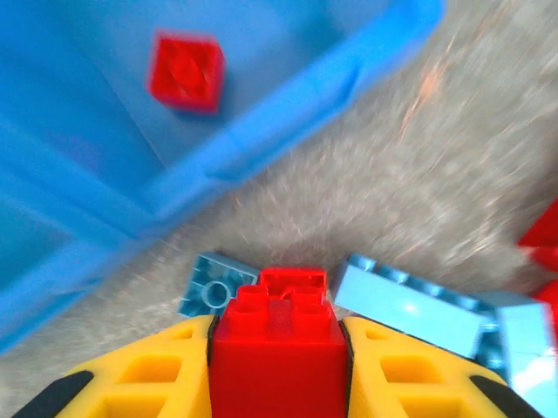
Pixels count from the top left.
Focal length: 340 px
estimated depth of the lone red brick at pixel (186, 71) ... 0.17m
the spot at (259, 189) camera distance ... 0.19m
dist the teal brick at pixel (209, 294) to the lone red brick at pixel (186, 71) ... 0.11m
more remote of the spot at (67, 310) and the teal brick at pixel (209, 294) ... the spot at (67, 310)
